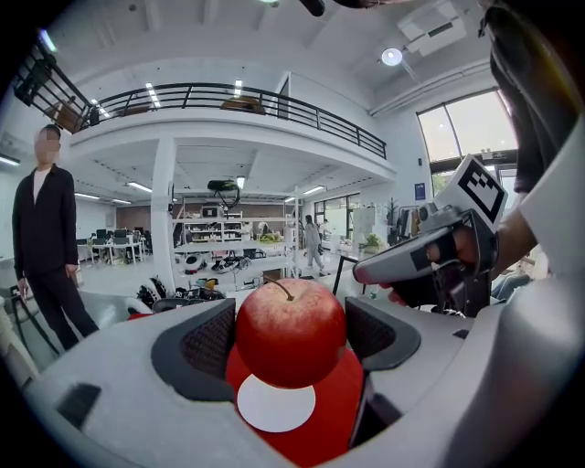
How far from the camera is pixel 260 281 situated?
214.0 centimetres

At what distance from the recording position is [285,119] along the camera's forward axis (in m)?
2.279

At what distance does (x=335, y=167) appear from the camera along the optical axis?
3.285 metres

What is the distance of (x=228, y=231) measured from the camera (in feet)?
21.085

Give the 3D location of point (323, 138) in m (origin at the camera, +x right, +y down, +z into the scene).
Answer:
(0.557, -1.757, 2.264)

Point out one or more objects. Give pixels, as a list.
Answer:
- round red apple [292, 333]

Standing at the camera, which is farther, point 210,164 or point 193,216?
point 210,164

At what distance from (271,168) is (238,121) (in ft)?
6.477

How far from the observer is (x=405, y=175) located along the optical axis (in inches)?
126.46

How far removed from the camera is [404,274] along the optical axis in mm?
102

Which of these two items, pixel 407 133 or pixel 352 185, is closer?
pixel 407 133

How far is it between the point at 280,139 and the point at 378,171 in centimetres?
272.0

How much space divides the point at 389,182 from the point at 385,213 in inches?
42.73

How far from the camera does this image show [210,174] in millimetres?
3516

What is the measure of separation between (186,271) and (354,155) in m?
3.912

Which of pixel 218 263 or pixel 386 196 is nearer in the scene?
pixel 218 263

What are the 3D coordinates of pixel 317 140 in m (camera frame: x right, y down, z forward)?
(0.454, -1.721, 2.282)

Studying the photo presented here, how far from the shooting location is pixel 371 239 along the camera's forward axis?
149.1cm
